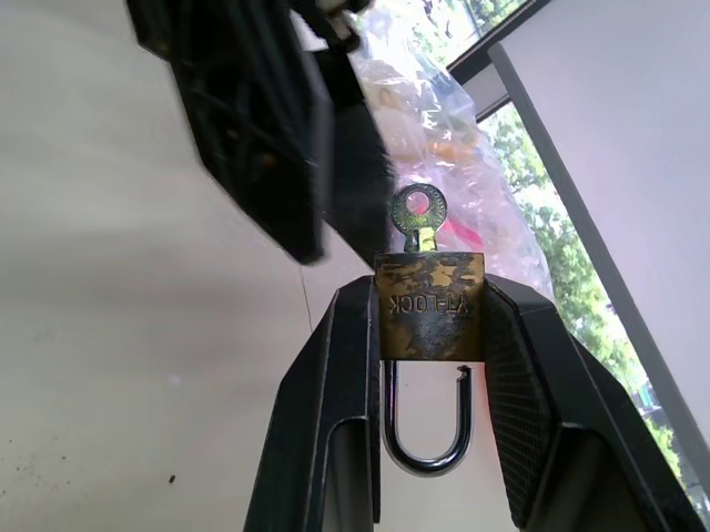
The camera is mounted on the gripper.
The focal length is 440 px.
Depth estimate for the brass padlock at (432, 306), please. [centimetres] 9.4 centimetres from the camera.
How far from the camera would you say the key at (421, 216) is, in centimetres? About 10.7 centimetres from the camera.
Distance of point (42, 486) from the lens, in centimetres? About 16.0 centimetres from the camera.
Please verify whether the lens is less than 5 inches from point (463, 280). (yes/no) yes
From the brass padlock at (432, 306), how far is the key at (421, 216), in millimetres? The distance is about 24 millimetres.
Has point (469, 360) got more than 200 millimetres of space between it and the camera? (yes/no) no
